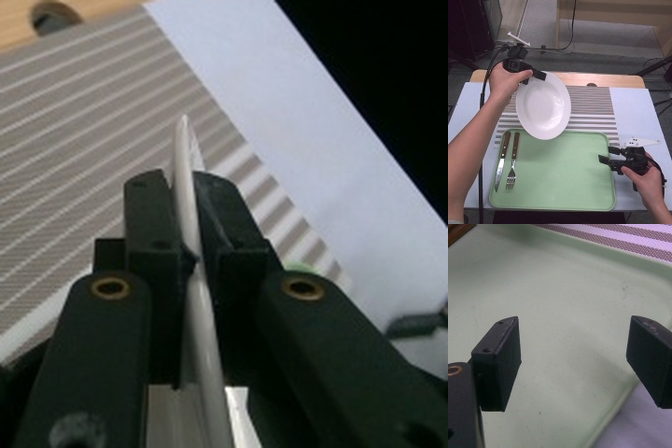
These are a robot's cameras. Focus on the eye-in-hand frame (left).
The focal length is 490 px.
1. How much distance separates the camera from point <273, 91>, in millimeters?
Approximately 477 mm.
2. how far away is point <118, 210> from the camera in this shot
In millimeters, please.
Approximately 326 mm.
3. which one closer to camera, point <336, 316> or point <435, 293>?
Point <336, 316>.
